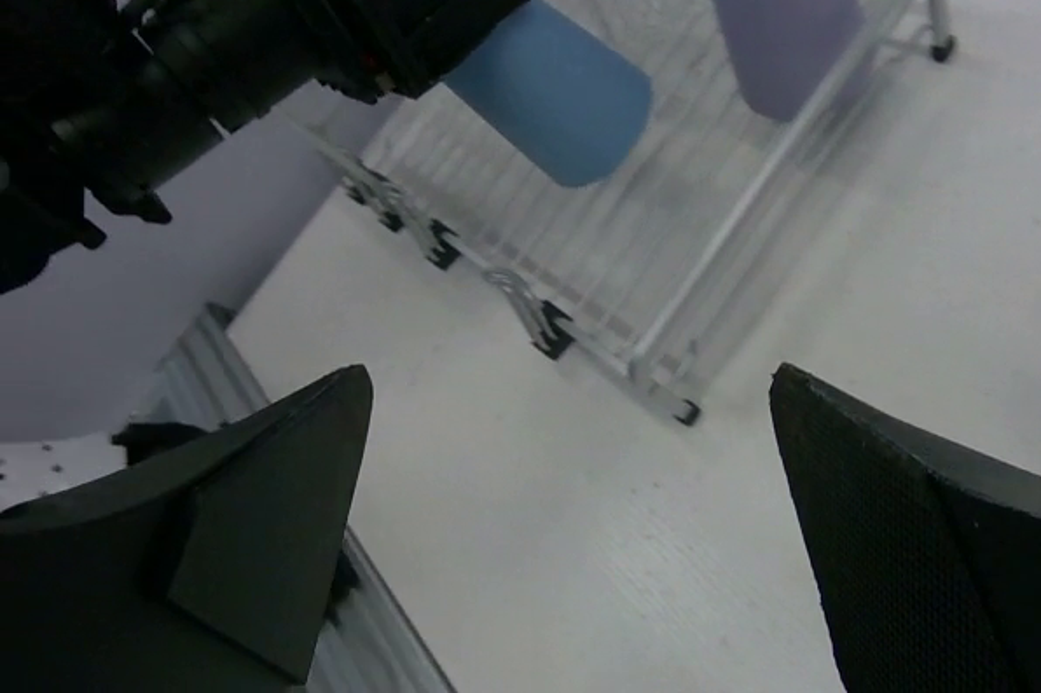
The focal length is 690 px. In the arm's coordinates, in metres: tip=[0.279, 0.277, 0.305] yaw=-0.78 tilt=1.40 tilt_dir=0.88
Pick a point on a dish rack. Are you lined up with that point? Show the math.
Dish rack: at (622, 269)
Spot straight below the gripper: (832, 542)
Offset right in the picture ~ -0.113 m
Offset up in the picture ~ 0.200 m
Picture right, in the arm's axes = (cos(yaw), sin(yaw)) = (cos(-0.78), sin(-0.78)) = (0.711, -0.703)
Picture up, in the arm's axes = (-sin(yaw), cos(yaw)) = (0.703, 0.711)
Move = offset right * picture right + offset up * picture up = -0.113 * (0.711, -0.703) + 0.200 * (0.703, 0.711) = (0.060, 0.222) m
Goal = tip + move = (0.279, 0.277) + (0.060, 0.222) = (0.339, 0.499) m
Length of the move = sqrt(0.060**2 + 0.222**2) = 0.230 m
Lined up (within 0.02 m)? 0.230 >= 0.02, so no
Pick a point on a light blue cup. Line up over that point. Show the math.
Light blue cup: at (561, 95)
Spot straight below the gripper: (832, 542)
Offset right in the picture ~ -0.065 m
Offset up in the picture ~ 0.204 m
Picture right, in the arm's axes = (cos(yaw), sin(yaw)) = (cos(-0.78), sin(-0.78)) = (0.711, -0.703)
Picture up, in the arm's axes = (-sin(yaw), cos(yaw)) = (0.703, 0.711)
Move = offset right * picture right + offset up * picture up = -0.065 * (0.711, -0.703) + 0.204 * (0.703, 0.711) = (0.097, 0.191) m
Goal = tip + move = (0.279, 0.277) + (0.097, 0.191) = (0.376, 0.468) m
Length of the move = sqrt(0.097**2 + 0.191**2) = 0.214 m
Lined up before the move (within 0.02 m)? 0.214 >= 0.02, so no
